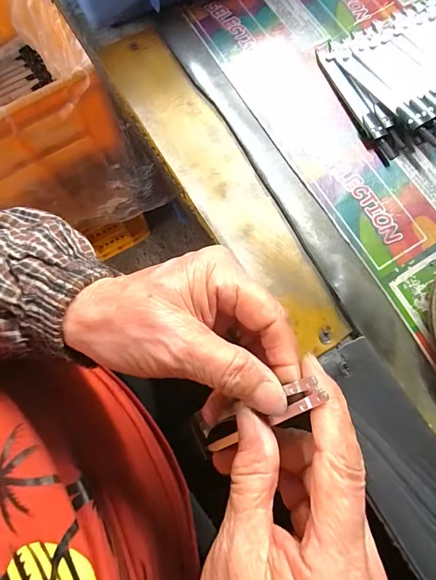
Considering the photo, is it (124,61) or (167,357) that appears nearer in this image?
(167,357)

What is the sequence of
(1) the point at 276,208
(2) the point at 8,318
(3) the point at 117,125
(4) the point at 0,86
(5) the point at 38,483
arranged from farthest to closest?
(4) the point at 0,86, (3) the point at 117,125, (1) the point at 276,208, (5) the point at 38,483, (2) the point at 8,318

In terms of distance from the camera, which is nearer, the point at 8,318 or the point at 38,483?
the point at 8,318

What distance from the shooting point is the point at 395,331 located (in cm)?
24.2

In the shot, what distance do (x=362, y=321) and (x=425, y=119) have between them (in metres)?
0.158

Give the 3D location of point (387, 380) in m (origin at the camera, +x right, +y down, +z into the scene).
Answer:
(0.101, 0.049, 0.228)

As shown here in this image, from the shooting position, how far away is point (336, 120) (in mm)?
265

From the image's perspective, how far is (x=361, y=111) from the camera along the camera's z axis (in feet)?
0.847

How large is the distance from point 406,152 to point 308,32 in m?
0.136

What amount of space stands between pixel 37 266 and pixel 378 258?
0.214 metres

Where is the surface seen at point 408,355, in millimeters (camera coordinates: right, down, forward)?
(122, 37, 241)

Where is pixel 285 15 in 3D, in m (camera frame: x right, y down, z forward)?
(0.061, -0.247, 0.278)

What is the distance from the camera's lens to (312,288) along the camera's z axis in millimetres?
244

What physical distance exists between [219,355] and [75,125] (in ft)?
1.484

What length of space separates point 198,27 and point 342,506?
0.332 metres

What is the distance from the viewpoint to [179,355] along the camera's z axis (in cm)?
17.0

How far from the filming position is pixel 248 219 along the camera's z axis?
0.816 ft

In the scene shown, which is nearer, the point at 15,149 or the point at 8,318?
the point at 8,318

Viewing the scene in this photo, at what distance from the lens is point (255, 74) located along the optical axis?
266 millimetres

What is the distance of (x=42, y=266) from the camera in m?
0.195

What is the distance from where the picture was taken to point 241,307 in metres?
0.180

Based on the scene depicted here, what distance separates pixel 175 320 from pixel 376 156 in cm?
20.5

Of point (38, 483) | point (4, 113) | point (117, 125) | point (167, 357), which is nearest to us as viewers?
point (167, 357)
